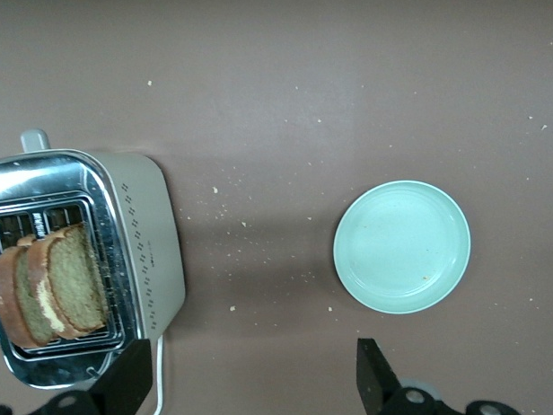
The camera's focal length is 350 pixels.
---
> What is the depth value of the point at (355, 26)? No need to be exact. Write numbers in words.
Four hundred eighty-five millimetres
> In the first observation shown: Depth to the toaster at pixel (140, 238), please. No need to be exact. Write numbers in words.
Three hundred eighty-two millimetres
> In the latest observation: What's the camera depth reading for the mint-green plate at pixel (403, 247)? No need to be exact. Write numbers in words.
Five hundred nineteen millimetres
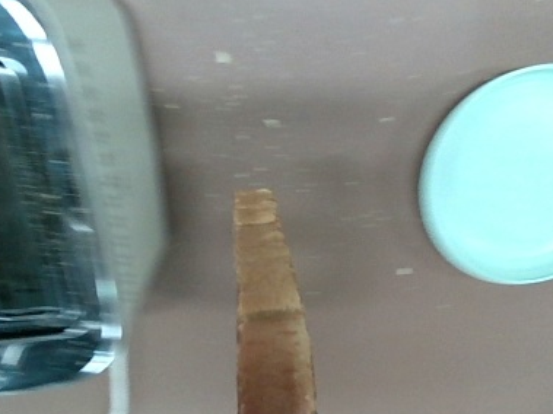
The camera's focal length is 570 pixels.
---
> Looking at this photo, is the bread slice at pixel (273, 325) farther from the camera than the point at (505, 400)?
No
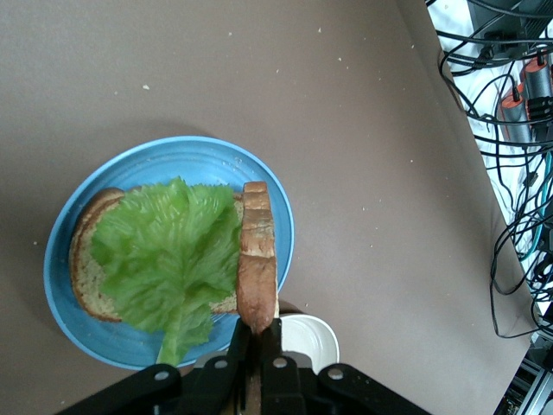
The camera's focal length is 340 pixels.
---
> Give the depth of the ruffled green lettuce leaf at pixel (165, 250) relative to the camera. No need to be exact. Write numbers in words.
Two hundred thirty-seven millimetres
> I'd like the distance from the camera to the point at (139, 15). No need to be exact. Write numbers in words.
Two hundred twenty-eight millimetres
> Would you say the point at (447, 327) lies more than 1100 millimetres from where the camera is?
No
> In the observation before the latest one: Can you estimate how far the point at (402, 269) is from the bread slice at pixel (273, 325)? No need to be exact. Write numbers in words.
Four hundred nine millimetres
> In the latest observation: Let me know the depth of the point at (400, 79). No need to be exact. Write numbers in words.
Three hundred eighty-seven millimetres
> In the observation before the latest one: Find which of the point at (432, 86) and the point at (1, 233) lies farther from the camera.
The point at (432, 86)
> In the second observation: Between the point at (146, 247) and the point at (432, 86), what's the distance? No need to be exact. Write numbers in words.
Two hundred sixty-eight millimetres
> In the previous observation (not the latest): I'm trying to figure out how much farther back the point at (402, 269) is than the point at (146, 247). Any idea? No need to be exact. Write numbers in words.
One hundred four millimetres
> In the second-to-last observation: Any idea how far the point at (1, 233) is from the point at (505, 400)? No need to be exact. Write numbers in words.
Five hundred twelve millimetres
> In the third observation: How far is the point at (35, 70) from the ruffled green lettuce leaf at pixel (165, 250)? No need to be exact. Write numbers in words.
One hundred thirty-nine millimetres
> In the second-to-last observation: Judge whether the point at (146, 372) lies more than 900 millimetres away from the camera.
No
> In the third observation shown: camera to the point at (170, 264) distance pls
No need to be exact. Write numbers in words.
Two hundred forty millimetres
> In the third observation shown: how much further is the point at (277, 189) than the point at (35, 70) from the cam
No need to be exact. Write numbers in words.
Ninety-three millimetres
